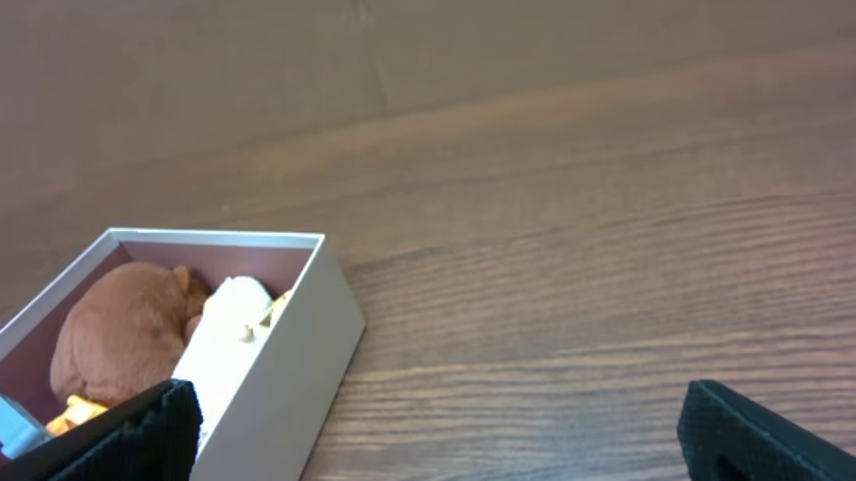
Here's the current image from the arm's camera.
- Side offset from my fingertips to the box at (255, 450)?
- Left: 91 mm
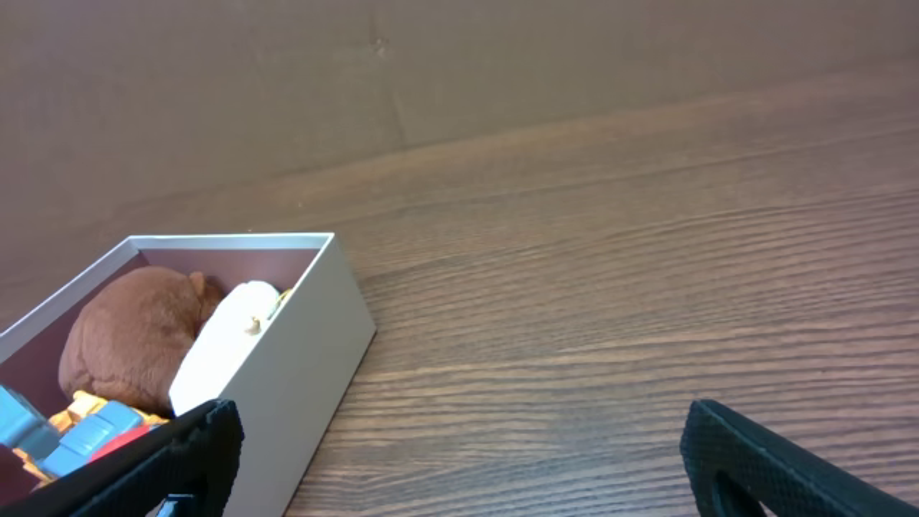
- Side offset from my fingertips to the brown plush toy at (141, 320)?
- Left: 206 mm
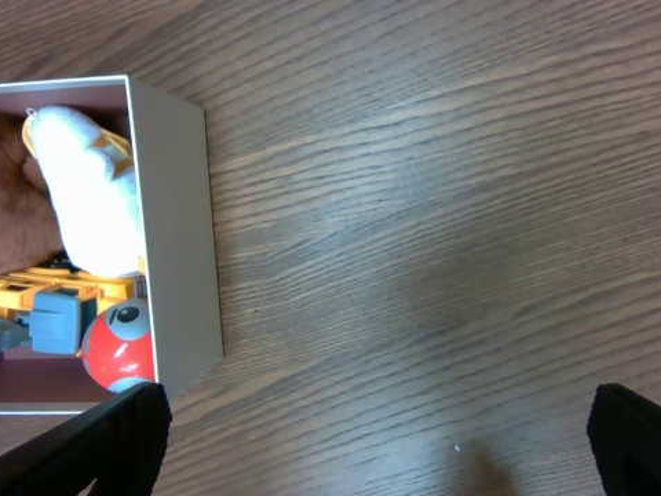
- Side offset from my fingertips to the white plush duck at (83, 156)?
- Left: 179 mm
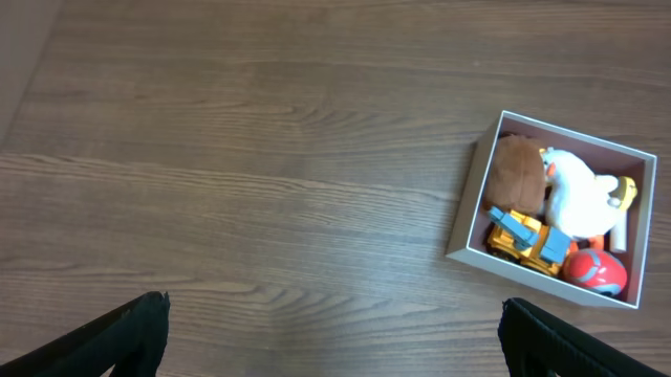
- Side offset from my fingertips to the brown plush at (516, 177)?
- Right: 219 mm
